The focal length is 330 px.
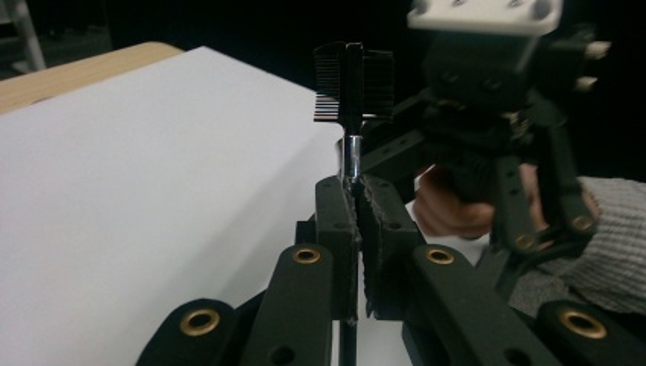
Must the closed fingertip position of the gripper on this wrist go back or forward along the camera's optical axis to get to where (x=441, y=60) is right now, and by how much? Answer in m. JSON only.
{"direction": "forward", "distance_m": 0.047}

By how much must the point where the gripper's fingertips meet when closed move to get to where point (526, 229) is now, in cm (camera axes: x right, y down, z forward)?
(7.0, 1.1, 1.5)

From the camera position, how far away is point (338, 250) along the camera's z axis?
0.077 metres

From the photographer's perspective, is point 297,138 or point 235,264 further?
point 297,138

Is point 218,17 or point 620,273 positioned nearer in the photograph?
point 620,273

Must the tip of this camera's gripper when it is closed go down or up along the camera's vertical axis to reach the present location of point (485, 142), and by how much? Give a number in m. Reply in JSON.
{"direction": "up", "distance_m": 0.027}

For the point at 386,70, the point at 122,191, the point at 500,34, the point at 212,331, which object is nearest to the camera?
the point at 212,331

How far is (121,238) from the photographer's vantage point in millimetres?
263

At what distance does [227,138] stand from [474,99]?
30.2 centimetres

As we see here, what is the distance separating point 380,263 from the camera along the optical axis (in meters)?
0.077

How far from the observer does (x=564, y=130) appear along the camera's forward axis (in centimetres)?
15.8

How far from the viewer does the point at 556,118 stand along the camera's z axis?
162 mm

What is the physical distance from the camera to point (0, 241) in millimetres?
239

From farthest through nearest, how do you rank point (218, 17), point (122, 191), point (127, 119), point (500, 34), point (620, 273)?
point (218, 17) > point (127, 119) > point (122, 191) > point (620, 273) > point (500, 34)

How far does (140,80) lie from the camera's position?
446mm

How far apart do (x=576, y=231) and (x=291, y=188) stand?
0.268 metres

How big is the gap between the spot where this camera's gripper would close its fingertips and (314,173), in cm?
27.6

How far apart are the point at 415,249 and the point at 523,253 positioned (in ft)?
0.250

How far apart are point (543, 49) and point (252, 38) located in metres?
0.858

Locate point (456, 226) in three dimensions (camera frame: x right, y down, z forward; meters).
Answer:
(0.083, 0.027, 0.207)

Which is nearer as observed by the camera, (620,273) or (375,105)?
(375,105)

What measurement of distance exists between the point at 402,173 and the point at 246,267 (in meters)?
0.159

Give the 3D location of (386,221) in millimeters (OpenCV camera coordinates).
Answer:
(15, 9, 78)

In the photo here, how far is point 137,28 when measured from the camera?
119.6 centimetres

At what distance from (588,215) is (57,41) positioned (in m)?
2.466

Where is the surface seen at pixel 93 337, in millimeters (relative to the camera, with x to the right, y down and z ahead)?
(-144, 97, 206)

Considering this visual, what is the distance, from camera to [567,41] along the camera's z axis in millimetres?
158
